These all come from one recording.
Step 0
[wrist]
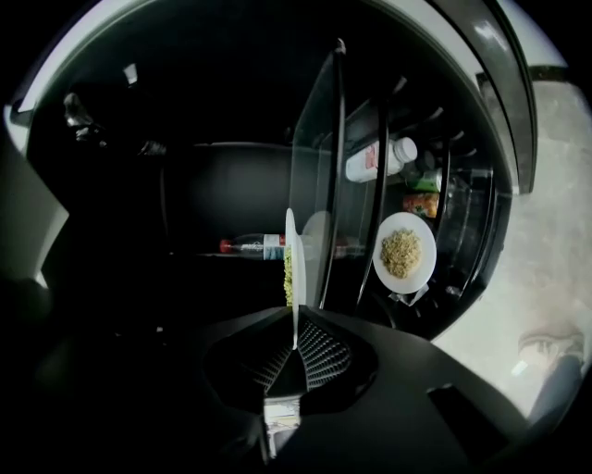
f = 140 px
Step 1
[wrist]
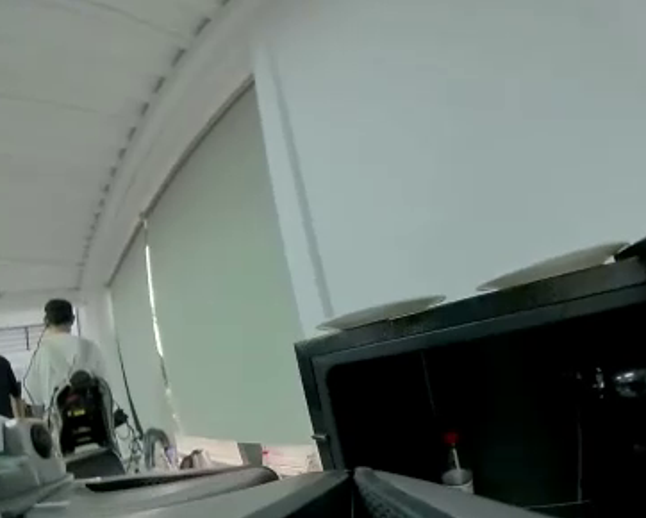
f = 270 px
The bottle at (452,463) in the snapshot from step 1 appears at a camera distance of 369 mm.
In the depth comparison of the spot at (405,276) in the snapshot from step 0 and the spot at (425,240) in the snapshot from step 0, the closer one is the spot at (425,240) in the snapshot from step 0.
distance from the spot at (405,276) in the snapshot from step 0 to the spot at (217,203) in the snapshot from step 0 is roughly 427 mm
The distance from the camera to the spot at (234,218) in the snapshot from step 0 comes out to 322 mm.
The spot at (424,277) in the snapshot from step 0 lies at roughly 178 mm from the camera.
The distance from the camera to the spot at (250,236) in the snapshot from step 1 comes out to 1234 mm.
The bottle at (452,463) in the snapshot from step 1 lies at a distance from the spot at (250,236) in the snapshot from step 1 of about 1137 mm.
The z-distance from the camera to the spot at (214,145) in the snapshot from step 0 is 263 mm.
